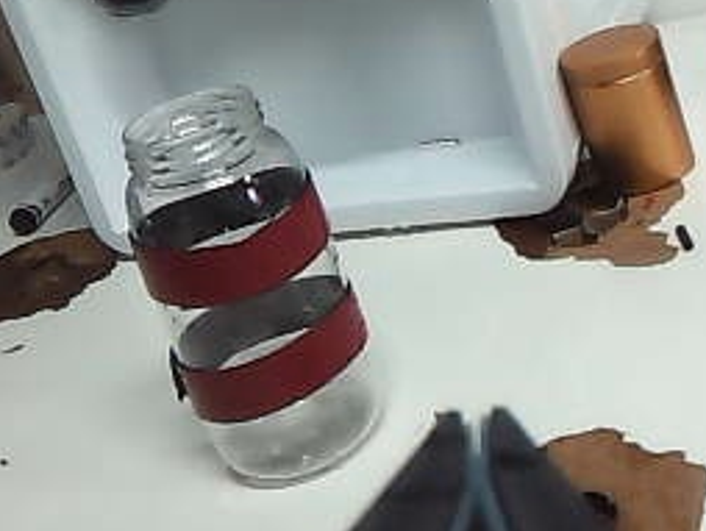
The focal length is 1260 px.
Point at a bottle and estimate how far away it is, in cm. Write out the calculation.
Position in the image: (229, 226)
Opposite edges: (185, 99), (310, 474)
Size in the image = sqrt((310 - 185)^2 + (474 - 99)^2) = 395 px
Physical size ≈ 13.2 cm
Distance from the camera = focal length * physical size / size in the image = 1260 * 13.2 / 395 = 42.1 cm
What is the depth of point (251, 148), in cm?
40.9
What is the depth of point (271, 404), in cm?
41.0
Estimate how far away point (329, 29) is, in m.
0.606
